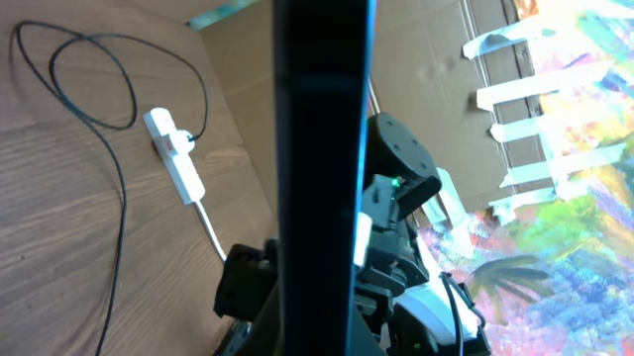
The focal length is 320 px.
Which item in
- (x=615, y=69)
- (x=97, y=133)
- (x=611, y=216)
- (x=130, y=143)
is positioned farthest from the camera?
(x=611, y=216)

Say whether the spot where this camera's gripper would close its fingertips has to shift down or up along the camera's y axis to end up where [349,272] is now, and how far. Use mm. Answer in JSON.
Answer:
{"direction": "up", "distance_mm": 17}

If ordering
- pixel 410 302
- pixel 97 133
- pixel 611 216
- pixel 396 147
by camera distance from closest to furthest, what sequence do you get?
pixel 396 147 → pixel 410 302 → pixel 97 133 → pixel 611 216

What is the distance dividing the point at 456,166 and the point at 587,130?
36.3cm

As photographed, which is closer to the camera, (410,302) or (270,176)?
(410,302)

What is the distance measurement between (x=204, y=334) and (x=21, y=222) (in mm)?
366

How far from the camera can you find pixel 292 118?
0.048 metres

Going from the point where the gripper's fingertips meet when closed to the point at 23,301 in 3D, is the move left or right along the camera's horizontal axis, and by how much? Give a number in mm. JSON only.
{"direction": "left", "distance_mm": 339}

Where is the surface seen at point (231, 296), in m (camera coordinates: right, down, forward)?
(-0.051, 0.069, 0.188)

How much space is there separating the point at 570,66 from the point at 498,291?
71.4cm

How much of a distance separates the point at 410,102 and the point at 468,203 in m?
0.362

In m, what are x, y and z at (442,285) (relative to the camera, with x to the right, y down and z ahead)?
(0.136, 0.117, 0.350)

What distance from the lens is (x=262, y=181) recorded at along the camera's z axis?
1078mm

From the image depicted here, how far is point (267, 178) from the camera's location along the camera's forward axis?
1072mm

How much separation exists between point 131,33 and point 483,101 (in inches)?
35.88

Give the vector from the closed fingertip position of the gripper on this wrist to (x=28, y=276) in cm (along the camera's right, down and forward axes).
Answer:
(-34.4, 8.3, 28.4)

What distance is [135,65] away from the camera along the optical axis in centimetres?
67.1

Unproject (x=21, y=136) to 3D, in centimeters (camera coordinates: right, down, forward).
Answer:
(-39.1, -5.5, 42.0)

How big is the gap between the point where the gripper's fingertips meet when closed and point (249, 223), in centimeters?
85.4

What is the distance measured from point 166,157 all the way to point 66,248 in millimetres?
268

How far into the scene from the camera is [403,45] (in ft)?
2.990

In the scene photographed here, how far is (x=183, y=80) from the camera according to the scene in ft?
2.715

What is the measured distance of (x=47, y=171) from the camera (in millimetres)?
436

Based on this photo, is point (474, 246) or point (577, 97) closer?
point (577, 97)

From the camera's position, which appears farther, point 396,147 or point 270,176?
point 270,176

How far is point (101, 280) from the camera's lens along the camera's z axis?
46.1 centimetres

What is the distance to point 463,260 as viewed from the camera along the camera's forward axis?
105.6 cm
